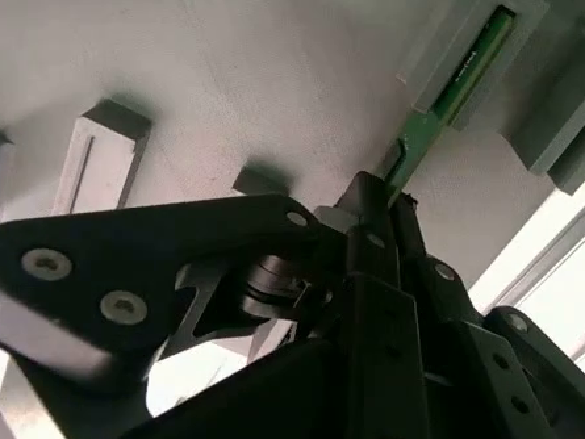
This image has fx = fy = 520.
Check if the spot at (339, 36) is closer to camera than the spot at (218, 412). Reply YES or NO. Answer: NO
Please report the distance between the lens and the spot at (141, 302). Answer: 0.079 metres
How far off is the spot at (480, 255) from whoever took this picture? Answer: 0.176 metres
Depth to the spot at (431, 317), please. Answer: 0.110 metres
The spot at (304, 259) is how far from the camera? Answer: 0.115 metres
Taking 0.1 metres as the threshold, is the spot at (167, 316) beyond it from the camera? Reply YES or NO. Answer: NO
